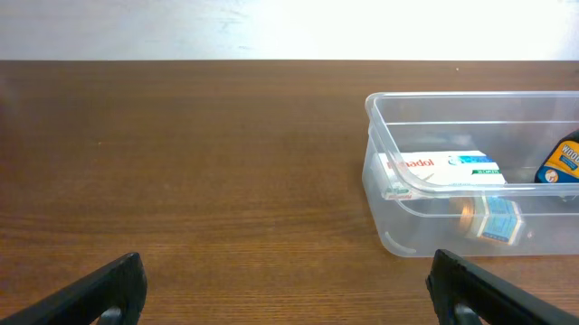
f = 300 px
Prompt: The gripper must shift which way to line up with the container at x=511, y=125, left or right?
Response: right

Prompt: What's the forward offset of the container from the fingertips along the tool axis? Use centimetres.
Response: 22.7

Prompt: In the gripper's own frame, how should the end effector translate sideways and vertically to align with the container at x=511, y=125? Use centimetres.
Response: 23.6 to the right, then 2.9 down

